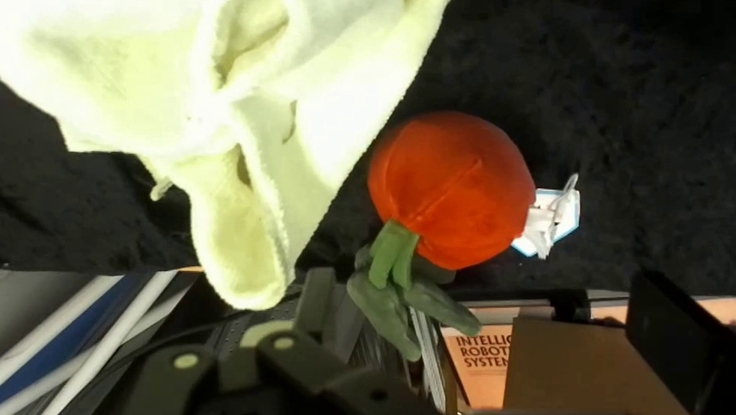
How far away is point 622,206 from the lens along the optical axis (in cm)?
30.0

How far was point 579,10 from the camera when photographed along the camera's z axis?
0.806ft

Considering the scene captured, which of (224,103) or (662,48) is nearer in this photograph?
(224,103)

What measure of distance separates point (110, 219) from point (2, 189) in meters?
0.10

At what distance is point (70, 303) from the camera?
0.98m

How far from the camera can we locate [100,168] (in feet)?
1.34

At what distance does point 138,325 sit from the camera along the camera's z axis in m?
1.18

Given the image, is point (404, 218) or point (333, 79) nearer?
point (333, 79)

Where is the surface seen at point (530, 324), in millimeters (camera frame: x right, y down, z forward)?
(246, 177, 823)

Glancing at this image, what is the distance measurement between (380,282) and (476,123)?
95 mm

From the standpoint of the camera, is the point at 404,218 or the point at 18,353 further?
the point at 18,353

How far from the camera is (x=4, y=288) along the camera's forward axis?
3.980 feet

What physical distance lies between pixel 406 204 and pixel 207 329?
0.492ft

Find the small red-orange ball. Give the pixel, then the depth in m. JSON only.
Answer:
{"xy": [453, 187], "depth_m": 0.248}

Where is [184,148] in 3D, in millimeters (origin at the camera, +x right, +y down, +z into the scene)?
(-69, -22, 207)

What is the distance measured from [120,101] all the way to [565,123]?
20.7cm

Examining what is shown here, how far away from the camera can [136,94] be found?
7.35 inches

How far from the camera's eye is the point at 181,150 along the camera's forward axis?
0.683ft
